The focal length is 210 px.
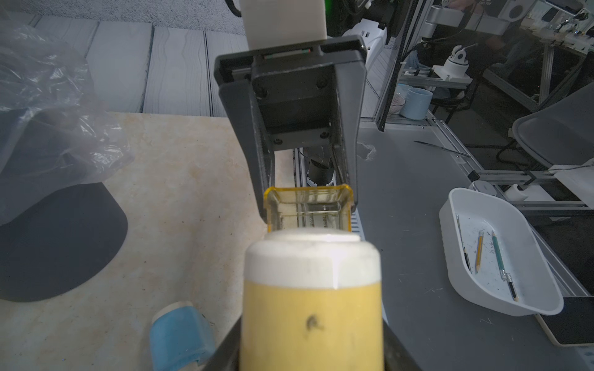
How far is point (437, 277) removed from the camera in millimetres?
415

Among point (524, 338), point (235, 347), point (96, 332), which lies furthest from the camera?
point (524, 338)

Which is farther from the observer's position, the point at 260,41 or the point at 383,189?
the point at 383,189

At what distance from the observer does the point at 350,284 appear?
0.183ft

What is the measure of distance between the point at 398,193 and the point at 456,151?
0.34 meters

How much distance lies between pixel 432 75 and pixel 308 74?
131.6cm

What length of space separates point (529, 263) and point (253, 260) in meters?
0.59

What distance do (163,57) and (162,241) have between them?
21.59 inches

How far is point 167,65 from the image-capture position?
63.5 cm

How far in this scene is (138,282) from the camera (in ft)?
1.16

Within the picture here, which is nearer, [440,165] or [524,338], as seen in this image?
[524,338]

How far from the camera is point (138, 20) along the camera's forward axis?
0.60 meters

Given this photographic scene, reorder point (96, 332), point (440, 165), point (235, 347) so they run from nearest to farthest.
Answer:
point (235, 347) < point (96, 332) < point (440, 165)

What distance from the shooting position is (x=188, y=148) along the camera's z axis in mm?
568

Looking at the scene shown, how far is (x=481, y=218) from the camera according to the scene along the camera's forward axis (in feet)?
1.67

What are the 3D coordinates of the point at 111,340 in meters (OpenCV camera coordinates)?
(-0.283, 0.196, 0.302)

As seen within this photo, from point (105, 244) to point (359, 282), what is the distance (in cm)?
45.6

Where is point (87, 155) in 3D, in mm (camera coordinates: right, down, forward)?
(-277, -50, 266)

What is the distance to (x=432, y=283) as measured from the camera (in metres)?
0.41

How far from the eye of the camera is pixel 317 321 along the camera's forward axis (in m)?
0.05

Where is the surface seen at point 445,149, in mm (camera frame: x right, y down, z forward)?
(476, -150, 701)

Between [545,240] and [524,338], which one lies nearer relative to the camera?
[524,338]

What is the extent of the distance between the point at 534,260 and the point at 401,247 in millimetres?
244
